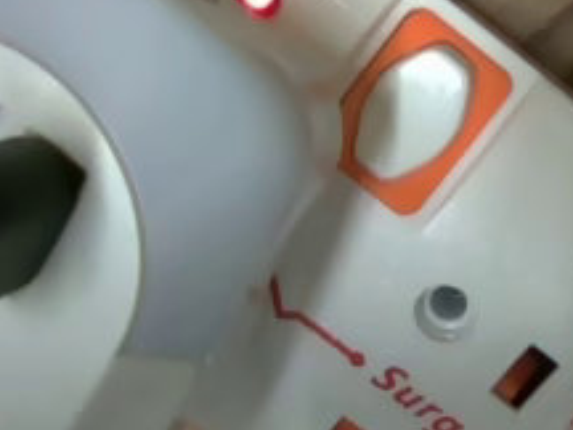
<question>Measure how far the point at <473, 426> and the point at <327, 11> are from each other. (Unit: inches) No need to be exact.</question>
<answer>2 inches</answer>
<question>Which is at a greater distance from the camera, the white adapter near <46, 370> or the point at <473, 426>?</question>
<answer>The point at <473, 426></answer>
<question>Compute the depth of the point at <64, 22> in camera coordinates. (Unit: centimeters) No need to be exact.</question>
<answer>8 centimeters</answer>
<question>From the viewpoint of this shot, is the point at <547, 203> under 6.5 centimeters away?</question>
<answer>Nope</answer>
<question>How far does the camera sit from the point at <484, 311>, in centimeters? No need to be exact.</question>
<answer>10 centimeters</answer>
